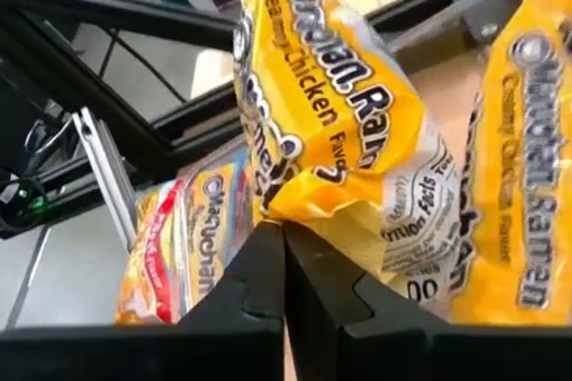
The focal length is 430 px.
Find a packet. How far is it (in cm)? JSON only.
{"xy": [354, 165], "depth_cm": 10.1}
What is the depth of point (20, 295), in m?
1.920
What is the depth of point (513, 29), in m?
0.167
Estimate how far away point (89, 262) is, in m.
1.792
